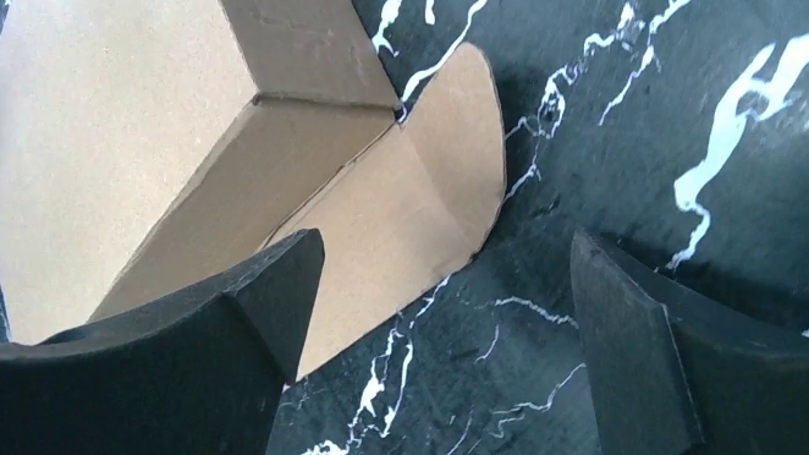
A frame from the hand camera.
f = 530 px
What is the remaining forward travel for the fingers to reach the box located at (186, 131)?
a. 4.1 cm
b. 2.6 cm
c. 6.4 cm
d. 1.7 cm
a
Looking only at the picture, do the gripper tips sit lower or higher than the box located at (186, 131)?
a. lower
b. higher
a
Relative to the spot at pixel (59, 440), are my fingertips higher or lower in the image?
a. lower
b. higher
b
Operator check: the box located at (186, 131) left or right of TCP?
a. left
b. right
a
